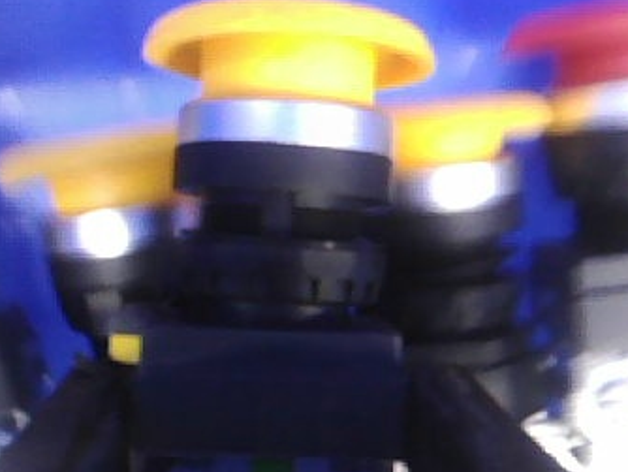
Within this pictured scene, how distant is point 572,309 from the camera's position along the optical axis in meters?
0.165

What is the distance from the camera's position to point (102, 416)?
4.15 inches

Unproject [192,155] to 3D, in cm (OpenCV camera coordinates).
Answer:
(-1.5, -1.0, 11.4)

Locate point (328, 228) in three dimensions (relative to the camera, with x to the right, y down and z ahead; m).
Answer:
(0.002, -0.001, 0.116)

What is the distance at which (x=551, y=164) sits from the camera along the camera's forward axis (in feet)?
0.554

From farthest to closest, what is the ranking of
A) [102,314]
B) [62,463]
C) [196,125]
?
1. [102,314]
2. [196,125]
3. [62,463]

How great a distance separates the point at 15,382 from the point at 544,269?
0.316 feet

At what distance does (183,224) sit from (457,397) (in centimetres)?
4.1

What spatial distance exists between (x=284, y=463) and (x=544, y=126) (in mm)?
85

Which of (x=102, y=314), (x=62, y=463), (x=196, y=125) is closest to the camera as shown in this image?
(x=62, y=463)

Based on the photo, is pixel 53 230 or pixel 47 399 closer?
pixel 47 399

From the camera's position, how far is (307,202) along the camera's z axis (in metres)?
0.113

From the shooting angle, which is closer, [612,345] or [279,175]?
[279,175]

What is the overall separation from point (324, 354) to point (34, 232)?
8.7 centimetres

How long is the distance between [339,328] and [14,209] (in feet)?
0.297

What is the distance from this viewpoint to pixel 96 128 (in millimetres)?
181

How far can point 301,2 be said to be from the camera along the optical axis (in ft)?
0.349

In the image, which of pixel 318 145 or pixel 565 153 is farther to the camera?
pixel 565 153

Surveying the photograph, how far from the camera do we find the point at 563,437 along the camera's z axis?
166mm

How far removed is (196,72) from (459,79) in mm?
80

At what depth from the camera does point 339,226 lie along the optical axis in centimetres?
11.6

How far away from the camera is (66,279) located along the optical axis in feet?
0.517

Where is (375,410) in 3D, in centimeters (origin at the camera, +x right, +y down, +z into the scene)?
(0.7, 2.1, 11.2)
